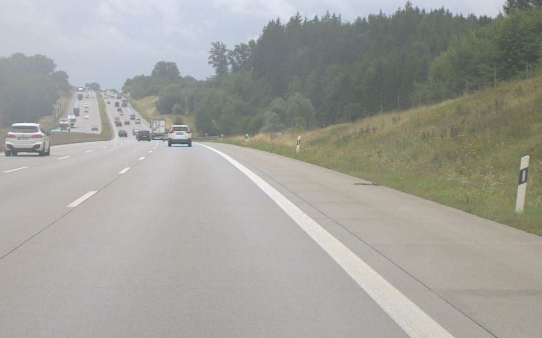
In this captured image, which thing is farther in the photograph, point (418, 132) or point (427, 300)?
point (418, 132)

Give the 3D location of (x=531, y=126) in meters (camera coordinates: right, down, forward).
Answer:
(8.71, -1.42, 49.47)

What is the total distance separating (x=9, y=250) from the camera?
17.1 meters

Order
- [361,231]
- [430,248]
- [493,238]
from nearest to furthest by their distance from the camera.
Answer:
[430,248], [493,238], [361,231]

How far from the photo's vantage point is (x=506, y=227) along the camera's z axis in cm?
2161

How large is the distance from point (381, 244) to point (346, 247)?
0.74m

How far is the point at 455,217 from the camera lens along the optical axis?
23.9m

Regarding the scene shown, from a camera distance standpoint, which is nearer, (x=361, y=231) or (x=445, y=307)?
(x=445, y=307)

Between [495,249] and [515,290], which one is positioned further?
[495,249]

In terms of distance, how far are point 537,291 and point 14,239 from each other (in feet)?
25.1

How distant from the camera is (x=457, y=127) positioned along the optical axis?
65.7 m

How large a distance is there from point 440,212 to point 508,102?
3836 cm

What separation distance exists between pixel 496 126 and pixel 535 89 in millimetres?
11843

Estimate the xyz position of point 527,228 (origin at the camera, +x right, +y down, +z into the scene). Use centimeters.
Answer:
(372, 86, 2149)

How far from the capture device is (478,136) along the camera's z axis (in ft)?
184

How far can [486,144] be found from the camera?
50.6 meters

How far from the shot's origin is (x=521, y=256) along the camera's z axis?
17.1m

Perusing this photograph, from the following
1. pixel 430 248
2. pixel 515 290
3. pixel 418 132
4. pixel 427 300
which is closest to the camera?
pixel 427 300

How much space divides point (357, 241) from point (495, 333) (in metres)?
8.01

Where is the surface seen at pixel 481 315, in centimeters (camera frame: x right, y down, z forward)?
(169, 117, 1190)

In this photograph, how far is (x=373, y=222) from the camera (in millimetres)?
22489

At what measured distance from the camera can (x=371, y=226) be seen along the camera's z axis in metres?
21.7

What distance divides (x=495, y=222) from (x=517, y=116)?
34.6 m
